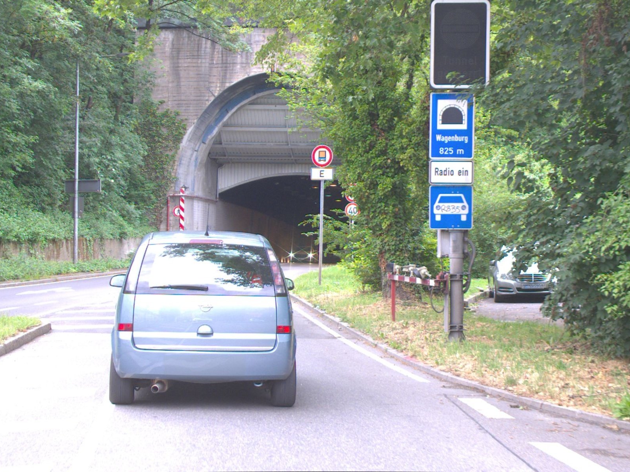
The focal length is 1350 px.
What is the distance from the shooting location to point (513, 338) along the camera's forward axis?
63.0 ft

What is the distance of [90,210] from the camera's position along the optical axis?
5236cm

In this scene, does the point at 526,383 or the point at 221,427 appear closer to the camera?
the point at 221,427

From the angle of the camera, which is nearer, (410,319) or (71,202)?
(410,319)

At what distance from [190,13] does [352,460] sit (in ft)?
215

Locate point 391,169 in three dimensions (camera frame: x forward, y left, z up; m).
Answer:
(24.90, -1.41, 1.22)

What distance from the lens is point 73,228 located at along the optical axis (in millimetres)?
51159

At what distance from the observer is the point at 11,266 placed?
131 ft

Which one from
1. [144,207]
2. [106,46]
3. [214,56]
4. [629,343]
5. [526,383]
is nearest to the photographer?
[526,383]

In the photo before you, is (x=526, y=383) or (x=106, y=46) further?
(x=106, y=46)

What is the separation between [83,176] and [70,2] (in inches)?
578

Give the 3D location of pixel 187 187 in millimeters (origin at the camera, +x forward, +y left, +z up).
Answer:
(73162, 6906, 2612)

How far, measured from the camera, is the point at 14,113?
46786mm

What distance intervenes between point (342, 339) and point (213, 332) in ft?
32.9

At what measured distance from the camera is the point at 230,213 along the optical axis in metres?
73.1

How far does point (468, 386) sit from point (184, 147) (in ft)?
195

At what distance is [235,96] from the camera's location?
242 ft

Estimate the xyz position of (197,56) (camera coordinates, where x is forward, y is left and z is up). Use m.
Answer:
(73.08, 6.36, 9.69)

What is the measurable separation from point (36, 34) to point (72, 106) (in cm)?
652

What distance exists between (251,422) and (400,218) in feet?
46.0

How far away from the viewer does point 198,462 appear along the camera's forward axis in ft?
29.7

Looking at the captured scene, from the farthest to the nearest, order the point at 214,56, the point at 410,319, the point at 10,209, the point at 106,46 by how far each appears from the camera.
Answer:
1. the point at 214,56
2. the point at 106,46
3. the point at 10,209
4. the point at 410,319

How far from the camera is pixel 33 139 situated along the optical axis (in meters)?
46.4
